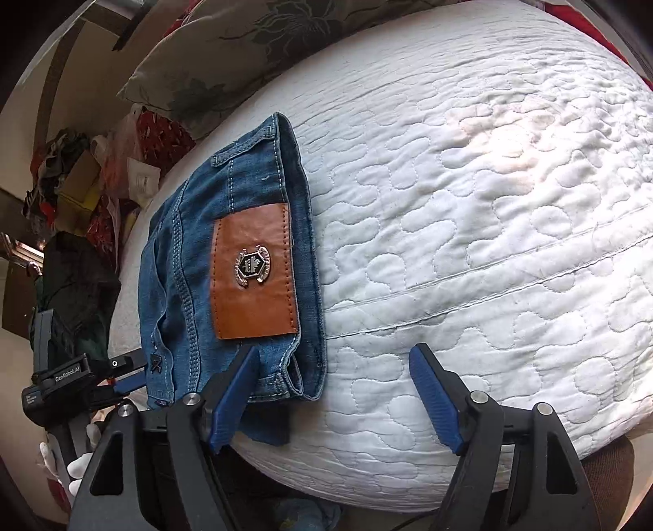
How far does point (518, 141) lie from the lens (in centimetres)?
10.1

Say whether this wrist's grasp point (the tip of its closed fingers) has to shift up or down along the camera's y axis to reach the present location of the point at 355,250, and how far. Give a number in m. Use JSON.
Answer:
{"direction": "up", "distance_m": 0.053}

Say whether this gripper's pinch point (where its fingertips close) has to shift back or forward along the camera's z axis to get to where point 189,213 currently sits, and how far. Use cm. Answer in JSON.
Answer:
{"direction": "forward", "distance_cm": 2.8}

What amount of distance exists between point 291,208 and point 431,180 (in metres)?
0.083

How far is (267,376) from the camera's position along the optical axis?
0.360 feet

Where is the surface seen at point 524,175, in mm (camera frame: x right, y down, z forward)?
(103, -56, 96)

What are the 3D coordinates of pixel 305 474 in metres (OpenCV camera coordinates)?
(-0.018, 0.137, 0.136)

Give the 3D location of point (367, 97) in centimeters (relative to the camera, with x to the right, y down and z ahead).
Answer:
(3.1, -15.9, 17.6)

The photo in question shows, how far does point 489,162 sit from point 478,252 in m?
0.056

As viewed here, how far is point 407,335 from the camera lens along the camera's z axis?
11.6cm

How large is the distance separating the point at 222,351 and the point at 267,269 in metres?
0.054

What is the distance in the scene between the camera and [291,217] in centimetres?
14.1

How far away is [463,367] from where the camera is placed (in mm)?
98

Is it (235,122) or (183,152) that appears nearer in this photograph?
(235,122)

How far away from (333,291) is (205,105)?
0.514 metres

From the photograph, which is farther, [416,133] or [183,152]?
[183,152]

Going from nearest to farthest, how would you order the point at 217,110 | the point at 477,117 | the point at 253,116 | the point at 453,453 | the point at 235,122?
the point at 453,453, the point at 477,117, the point at 253,116, the point at 235,122, the point at 217,110

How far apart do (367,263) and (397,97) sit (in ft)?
0.467

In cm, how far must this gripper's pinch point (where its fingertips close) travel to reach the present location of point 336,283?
3.7

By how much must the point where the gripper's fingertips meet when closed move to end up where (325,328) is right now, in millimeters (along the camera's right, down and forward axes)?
(-5, -8, 12)

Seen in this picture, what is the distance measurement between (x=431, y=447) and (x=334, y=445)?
57 mm

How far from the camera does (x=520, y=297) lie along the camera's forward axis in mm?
88

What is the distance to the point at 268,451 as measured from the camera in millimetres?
151

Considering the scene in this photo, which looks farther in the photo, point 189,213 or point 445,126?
point 189,213

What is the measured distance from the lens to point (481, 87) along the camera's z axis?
12.1cm

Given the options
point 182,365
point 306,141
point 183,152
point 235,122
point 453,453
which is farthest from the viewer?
point 183,152

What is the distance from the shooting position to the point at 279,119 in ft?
0.470
